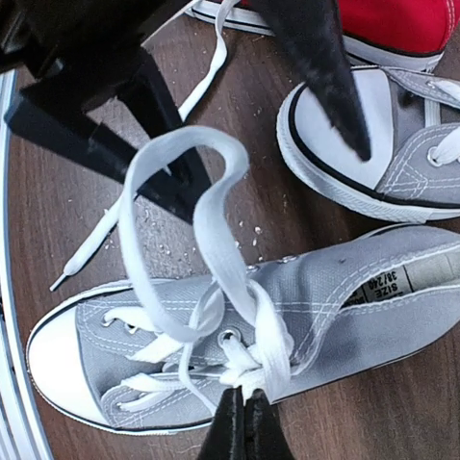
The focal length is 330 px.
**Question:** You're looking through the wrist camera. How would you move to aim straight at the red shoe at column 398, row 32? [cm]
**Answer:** It needs 9.0cm right and 13.0cm up.

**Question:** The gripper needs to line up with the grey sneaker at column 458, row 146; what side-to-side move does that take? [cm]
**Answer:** Estimate: 9.3cm right.

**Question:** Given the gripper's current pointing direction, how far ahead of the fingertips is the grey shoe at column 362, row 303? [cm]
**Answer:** Around 4.3cm forward.

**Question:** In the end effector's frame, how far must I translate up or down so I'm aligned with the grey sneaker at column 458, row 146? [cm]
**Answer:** Shift 7.2cm up.

